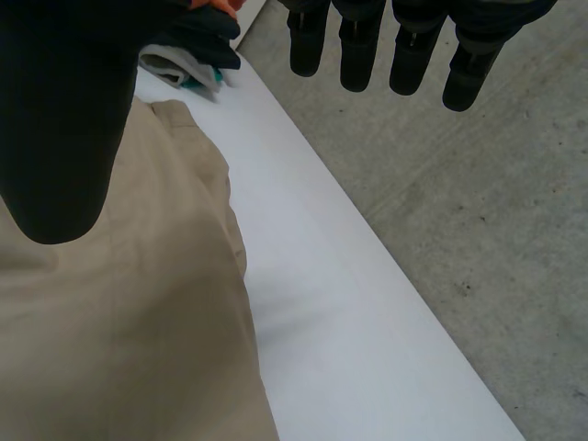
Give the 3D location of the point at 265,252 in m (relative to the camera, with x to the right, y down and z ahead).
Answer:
(-0.031, 0.043, 0.450)

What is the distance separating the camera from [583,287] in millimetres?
509

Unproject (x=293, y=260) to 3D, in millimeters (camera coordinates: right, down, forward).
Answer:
(4, 56, 475)

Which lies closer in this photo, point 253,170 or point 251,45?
point 253,170

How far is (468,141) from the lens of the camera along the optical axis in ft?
1.98

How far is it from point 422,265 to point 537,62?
36.5cm

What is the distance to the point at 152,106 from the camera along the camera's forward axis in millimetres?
421

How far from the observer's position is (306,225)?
55.7 centimetres

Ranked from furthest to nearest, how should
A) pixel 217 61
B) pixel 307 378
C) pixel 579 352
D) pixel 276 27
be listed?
pixel 276 27 > pixel 217 61 > pixel 579 352 > pixel 307 378

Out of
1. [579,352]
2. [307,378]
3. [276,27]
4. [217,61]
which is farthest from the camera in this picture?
[276,27]

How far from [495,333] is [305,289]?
0.36 m

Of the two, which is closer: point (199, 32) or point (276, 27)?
point (199, 32)

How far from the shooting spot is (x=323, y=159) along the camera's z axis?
0.78 meters

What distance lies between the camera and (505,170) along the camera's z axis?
0.57m

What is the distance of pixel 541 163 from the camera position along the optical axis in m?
0.54

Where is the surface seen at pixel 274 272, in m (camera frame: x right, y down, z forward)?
(-0.020, 0.066, 0.434)

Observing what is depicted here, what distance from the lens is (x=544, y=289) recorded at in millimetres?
539

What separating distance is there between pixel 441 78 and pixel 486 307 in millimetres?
397

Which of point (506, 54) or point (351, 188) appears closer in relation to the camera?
point (506, 54)

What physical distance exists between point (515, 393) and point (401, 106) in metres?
0.52

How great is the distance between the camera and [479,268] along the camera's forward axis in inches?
23.49

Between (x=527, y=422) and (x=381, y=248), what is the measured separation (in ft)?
1.15

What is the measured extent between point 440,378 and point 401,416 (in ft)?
0.46
